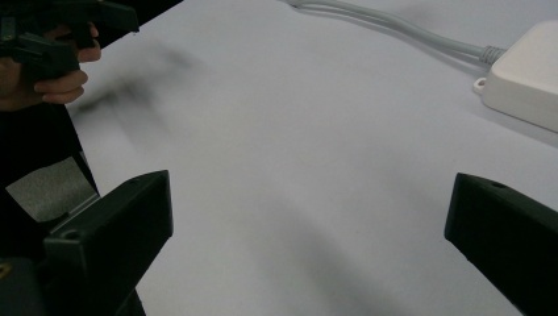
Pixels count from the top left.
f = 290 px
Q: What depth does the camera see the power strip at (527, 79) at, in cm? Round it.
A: 18 cm.
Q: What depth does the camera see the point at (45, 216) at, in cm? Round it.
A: 130 cm.
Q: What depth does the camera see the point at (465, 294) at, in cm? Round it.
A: 14 cm.
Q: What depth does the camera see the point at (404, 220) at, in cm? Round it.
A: 17 cm.
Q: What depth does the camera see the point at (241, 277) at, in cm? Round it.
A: 18 cm.
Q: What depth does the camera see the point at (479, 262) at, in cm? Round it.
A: 8 cm.
